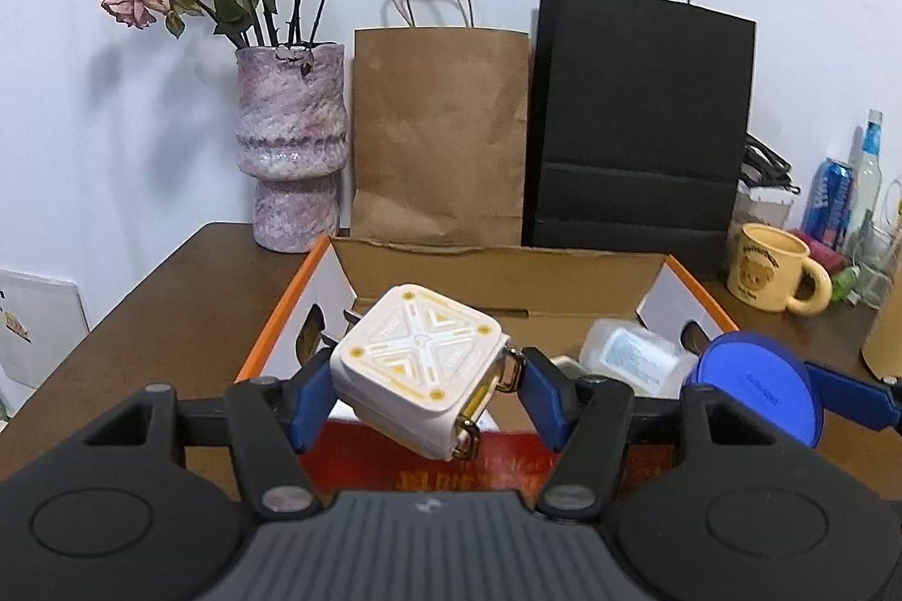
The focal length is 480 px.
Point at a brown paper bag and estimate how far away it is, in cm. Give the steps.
Position in the image: (438, 95)
Endpoints: (353, 98), (526, 104)
Size in pixels = sqrt((526 - 353)**2 + (104 - 98)**2) = 173 px
Actual size ~ 20.9 cm
Distance from the camera = focal length * actual size / size in pixels = 480 * 20.9 / 173 = 58.0 cm
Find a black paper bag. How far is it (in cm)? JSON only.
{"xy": [639, 92], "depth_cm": 47.8}
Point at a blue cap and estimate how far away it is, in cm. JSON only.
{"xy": [747, 366], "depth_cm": 16.1}
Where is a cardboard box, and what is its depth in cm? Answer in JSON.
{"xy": [546, 296], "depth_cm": 45.3}
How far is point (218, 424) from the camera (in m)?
0.091
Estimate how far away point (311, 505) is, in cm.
5.8
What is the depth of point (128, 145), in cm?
63.5
